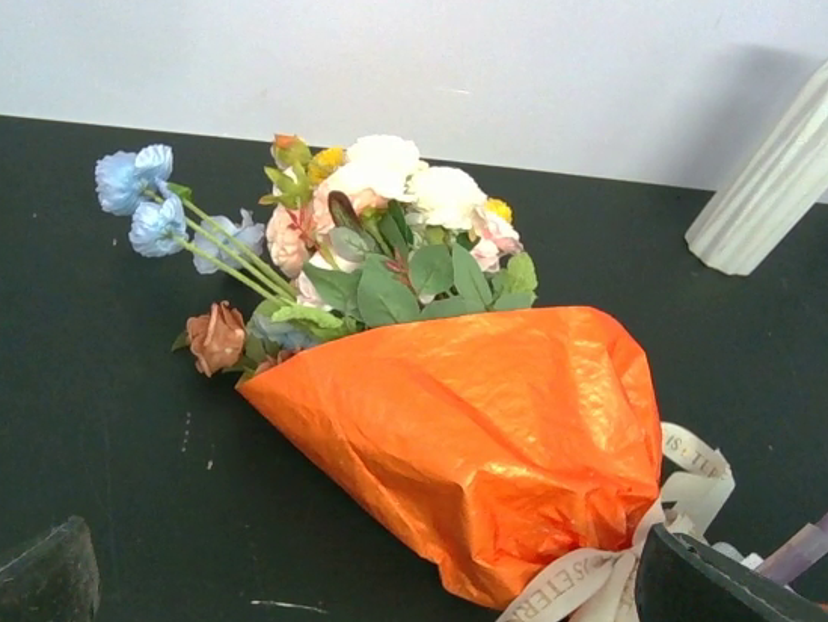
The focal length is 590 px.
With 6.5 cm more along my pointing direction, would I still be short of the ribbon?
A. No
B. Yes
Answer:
B
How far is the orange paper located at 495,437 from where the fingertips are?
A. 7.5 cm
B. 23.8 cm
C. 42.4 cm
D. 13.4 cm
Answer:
B
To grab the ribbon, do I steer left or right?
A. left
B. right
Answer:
B
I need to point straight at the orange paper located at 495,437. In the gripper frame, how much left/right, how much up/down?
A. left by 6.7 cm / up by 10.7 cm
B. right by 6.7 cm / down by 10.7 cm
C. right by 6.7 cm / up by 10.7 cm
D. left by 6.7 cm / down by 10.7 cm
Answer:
B
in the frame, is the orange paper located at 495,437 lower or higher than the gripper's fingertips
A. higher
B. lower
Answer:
A
